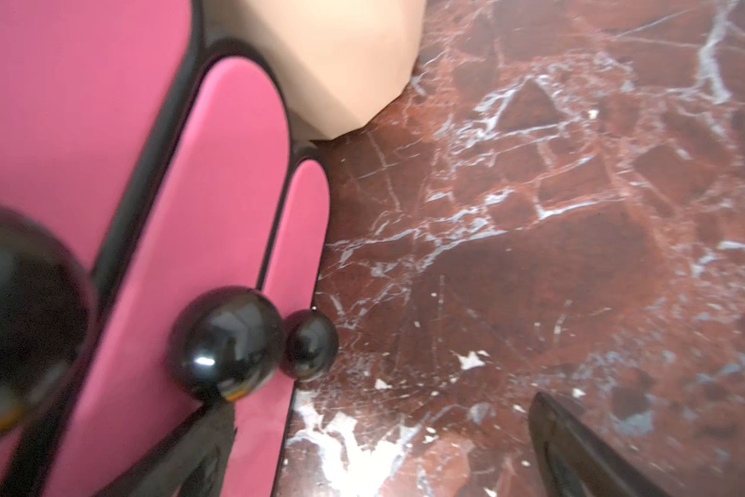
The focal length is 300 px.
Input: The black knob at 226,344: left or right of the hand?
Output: With respect to the fingers, the black knob at 226,344 is located on the left.
